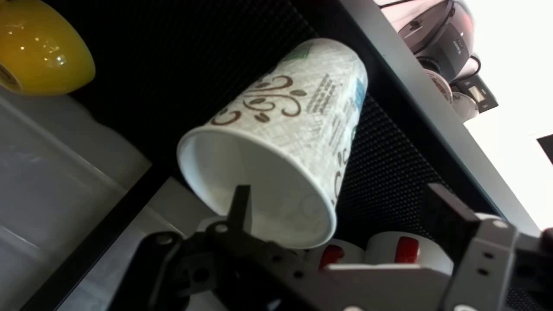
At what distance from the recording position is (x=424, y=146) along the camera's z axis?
23.5cm

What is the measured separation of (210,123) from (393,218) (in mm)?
228

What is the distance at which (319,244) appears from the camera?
155 millimetres

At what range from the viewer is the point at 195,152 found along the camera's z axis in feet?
0.531

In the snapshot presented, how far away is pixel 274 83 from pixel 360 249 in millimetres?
251

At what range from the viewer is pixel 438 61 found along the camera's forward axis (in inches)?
24.69

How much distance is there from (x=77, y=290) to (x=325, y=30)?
0.370 metres

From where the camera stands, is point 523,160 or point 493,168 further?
point 523,160

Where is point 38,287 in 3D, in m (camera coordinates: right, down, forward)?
(-0.251, 0.136, 0.331)

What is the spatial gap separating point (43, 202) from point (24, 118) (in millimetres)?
99

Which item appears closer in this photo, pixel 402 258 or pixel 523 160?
pixel 402 258

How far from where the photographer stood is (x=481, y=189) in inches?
9.68

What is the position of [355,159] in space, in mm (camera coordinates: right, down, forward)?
(65, 1, 271)

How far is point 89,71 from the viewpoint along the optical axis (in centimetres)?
33.7

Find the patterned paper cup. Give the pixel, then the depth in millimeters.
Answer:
(285,129), 136 millimeters

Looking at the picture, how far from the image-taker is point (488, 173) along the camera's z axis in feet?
0.859

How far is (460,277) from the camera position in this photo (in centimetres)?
8.0

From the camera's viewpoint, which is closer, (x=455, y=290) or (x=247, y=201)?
(x=455, y=290)
